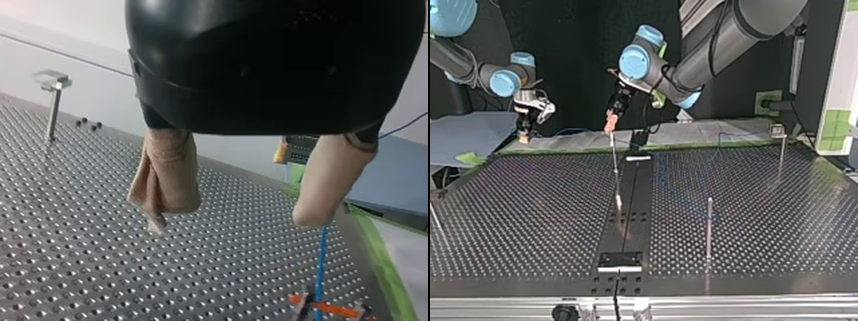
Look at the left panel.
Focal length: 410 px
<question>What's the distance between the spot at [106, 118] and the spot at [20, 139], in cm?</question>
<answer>65.5</answer>
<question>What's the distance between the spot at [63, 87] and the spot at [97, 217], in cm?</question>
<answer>23.3</answer>
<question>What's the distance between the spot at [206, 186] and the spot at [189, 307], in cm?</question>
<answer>31.1</answer>
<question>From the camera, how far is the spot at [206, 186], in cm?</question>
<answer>69.6</answer>
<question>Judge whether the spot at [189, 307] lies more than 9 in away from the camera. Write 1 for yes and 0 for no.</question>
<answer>1</answer>
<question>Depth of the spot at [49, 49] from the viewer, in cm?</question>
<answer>124.1</answer>
